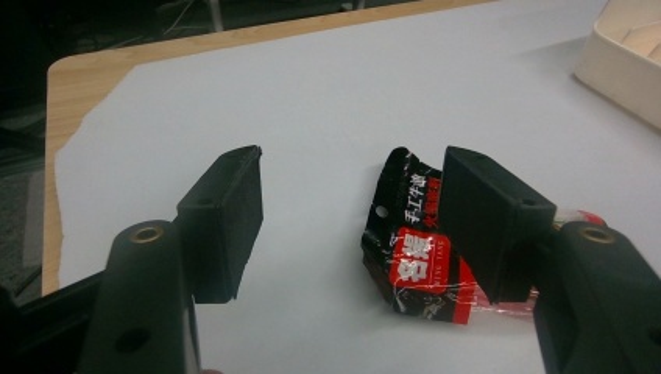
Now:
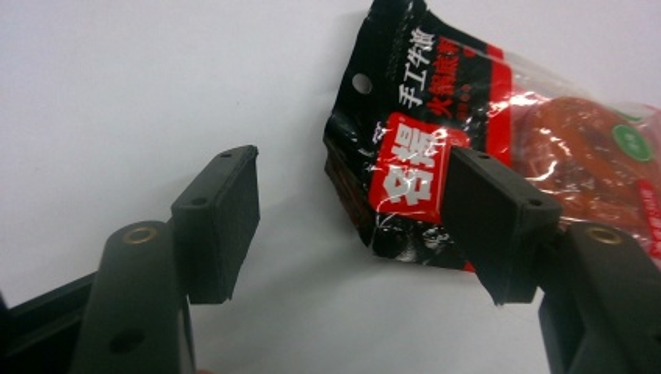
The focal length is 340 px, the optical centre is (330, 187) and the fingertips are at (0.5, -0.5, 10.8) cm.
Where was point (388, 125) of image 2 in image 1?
[399, 235]
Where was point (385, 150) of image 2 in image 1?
[398, 250]
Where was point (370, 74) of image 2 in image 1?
[386, 205]
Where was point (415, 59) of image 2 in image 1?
[414, 193]
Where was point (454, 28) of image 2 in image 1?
[439, 171]
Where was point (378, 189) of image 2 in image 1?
[395, 272]
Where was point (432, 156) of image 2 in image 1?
[427, 252]
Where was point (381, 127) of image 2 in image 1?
[394, 236]
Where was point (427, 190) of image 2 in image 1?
[424, 273]
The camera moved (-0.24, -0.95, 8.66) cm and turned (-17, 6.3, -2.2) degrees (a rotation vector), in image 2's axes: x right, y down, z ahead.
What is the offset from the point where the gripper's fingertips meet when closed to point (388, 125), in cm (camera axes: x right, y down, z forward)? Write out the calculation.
Match in image 1: (399, 235)
Lens distortion: small
Corrected for the turn = (399, 235) rotated by (17, -6.3, 2.2) degrees = (361, 135)
Shift in x = 361 − 388 = -27 px
Pixels from centre = 361 − 330 = 31 px
Depth = (focal length × move right − pixels from centre × move ahead) ÷ shift = (340 × (-0.24) − 31 × 8.66) ÷ (-27) = (-81.6 − 268.46) ÷ (-27) = -350.06 ÷ (-27) = 13.0 cm
Right of the camera = (x − centre x) × depth ÷ focal length = (388 − 330) × 13.0 ÷ 340 = 2.2 cm
Down from the camera = (y − centre y) × depth ÷ focal length = (125 − 187) × 13.0 ÷ 340 = -2.4 cm
From the fingertips = (right, down, depth) − fingertips = (2.2, -2.4, 13.0) − (0.5, -0.5, 10.8) = (1.7, -1.9, 2.2) cm
Would closing now pinch that exact spot? no
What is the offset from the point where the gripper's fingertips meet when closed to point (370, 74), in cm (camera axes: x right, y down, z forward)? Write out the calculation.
Match in image 1: (386, 205)
Lens distortion: small
Corrected for the turn = (386, 205) rotated by (17, -6.3, 2.2) degrees = (350, 104)
Shift in y = 104 − 74 = 30 px
Pixels from centre = 104 − 187 = -83 px
Depth = (focal length × move down − pixels from centre × move ahead) ÷ shift = (340 × (-0.95) − (-83) × 8.66) ÷ 30 = (-323 − (-718.78)) ÷ 30 = 395.78 ÷ 30 = 13.2 cm
Right of the camera = (x − centre x) × depth ÷ focal length = (370 − 330) × 13.2 ÷ 340 = 1.6 cm
Down from the camera = (y − centre y) × depth ÷ focal length = (74 − 187) × 13.2 ÷ 340 = -4.4 cm
From the fingertips = (right, down, depth) − fingertips = (1.6, -4.4, 13.2) − (0.5, -0.5, 10.8) = (1.1, -3.9, 2.4) cm
Would closing now pinch that exact spot? no
